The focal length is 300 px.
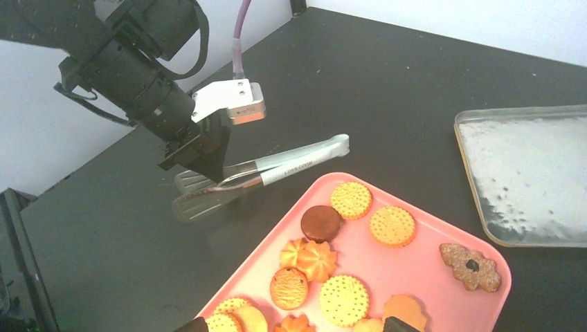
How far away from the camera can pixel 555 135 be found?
0.357m

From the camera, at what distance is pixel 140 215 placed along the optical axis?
1.377 feet

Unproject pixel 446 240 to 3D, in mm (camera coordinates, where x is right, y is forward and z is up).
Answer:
(161, 308, -76)

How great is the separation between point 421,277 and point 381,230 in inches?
2.29

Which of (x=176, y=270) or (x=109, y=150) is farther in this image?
(x=109, y=150)

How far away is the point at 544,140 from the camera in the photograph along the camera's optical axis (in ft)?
1.163

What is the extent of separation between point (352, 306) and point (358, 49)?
46.1 centimetres

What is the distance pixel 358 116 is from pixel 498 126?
18.1 centimetres

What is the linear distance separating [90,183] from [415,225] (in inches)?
19.33

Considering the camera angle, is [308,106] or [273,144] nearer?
[273,144]

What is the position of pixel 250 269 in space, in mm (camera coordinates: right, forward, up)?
(-44, 333, -114)

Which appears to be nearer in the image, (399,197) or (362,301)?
(362,301)

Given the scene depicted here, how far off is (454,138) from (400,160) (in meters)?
0.078

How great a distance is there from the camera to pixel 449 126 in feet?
1.328

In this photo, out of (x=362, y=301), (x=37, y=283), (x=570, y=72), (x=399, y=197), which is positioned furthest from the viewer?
(x=570, y=72)

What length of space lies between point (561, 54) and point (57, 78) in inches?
31.75

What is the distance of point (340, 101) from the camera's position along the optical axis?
1.585 ft

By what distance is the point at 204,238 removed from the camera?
37.4 centimetres

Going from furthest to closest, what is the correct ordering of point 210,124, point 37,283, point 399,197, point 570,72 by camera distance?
1. point 570,72
2. point 37,283
3. point 399,197
4. point 210,124

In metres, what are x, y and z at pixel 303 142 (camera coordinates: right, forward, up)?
(0.020, 0.442, 0.036)

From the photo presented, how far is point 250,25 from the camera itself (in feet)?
2.317

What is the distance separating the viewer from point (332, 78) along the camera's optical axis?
52.4cm

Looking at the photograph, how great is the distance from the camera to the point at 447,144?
386 mm
